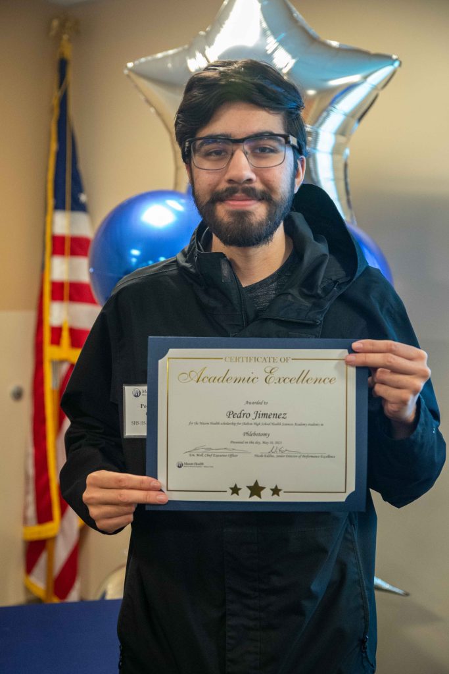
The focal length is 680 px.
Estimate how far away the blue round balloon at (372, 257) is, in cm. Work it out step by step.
Edges: (356, 227), (391, 284)
True span ≈ 18.5 cm
Span in the image = sqrt((391 - 356)^2 + (284 - 227)^2) = 67 px
Depth = focal length * true span / span in the image = 680 * 18.5 / 67 = 187.8 cm
